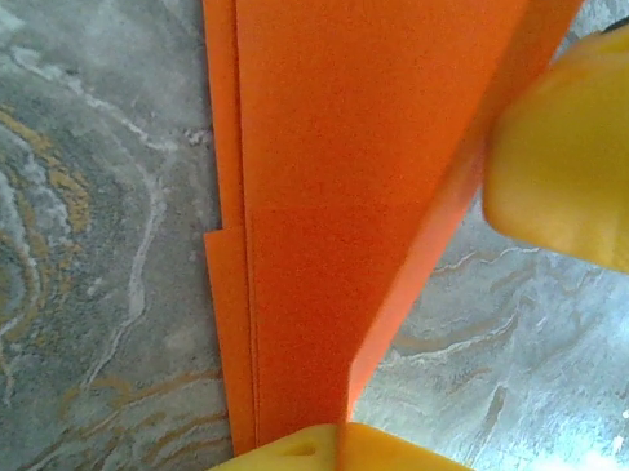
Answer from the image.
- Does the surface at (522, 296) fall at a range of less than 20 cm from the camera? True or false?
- true
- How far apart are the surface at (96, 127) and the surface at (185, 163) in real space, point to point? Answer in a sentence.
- They're about 1.3 cm apart.
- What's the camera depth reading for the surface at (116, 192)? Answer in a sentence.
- It's roughly 7.1 cm from the lens.
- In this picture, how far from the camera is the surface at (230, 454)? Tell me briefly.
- Depth: 8.3 cm.
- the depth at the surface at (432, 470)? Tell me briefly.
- 6.9 cm.
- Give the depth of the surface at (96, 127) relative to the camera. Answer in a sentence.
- It's about 7.0 cm away.
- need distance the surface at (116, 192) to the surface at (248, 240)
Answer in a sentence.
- That's roughly 2.0 cm.
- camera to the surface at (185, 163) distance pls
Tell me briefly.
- Estimated at 7.7 cm.
